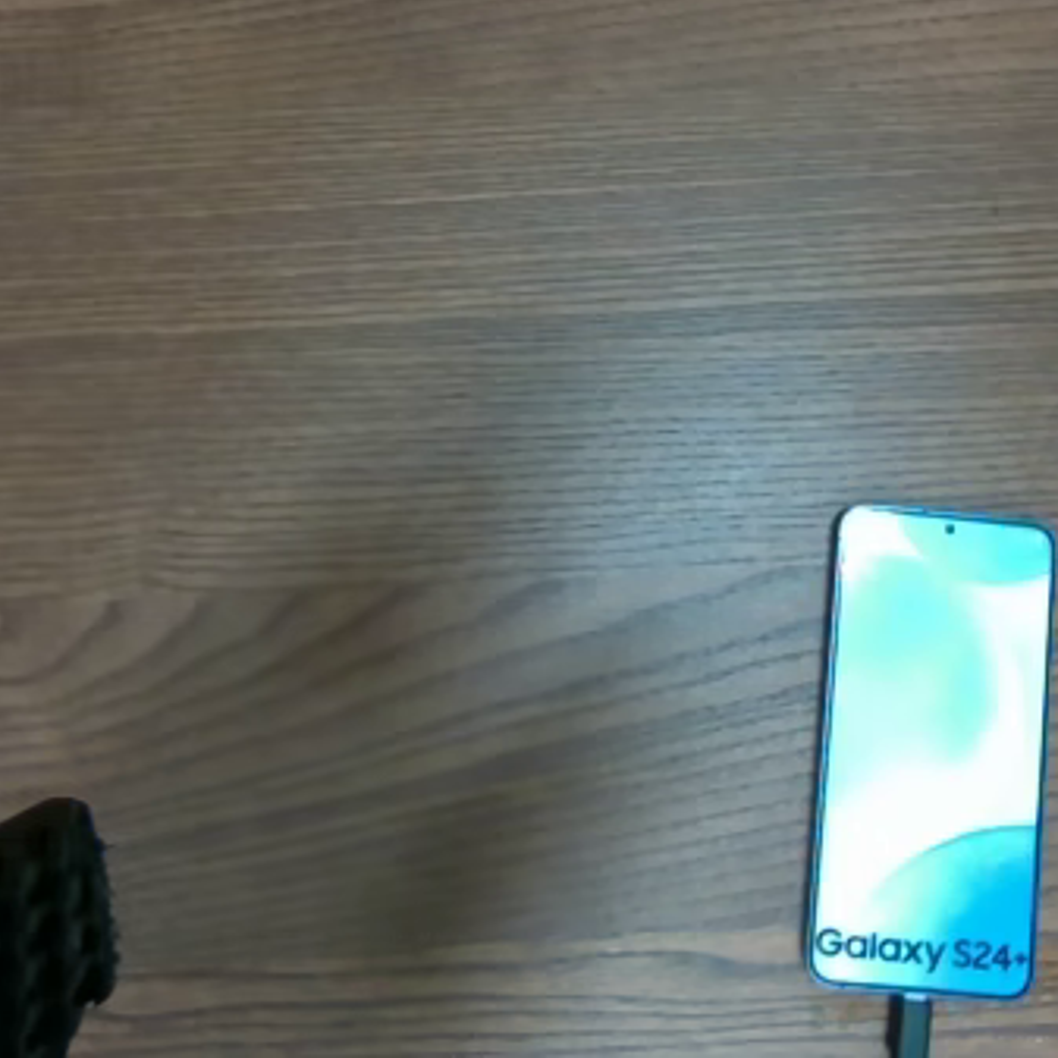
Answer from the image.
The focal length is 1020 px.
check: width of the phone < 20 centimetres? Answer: yep
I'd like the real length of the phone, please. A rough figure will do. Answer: Roughly 16 centimetres.
